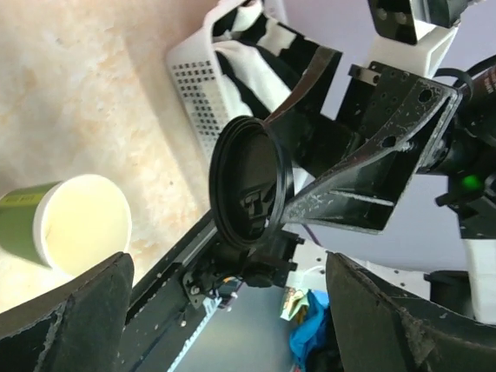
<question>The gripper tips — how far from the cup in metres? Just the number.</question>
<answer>0.257</answer>
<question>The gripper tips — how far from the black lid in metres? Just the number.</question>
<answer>0.124</answer>
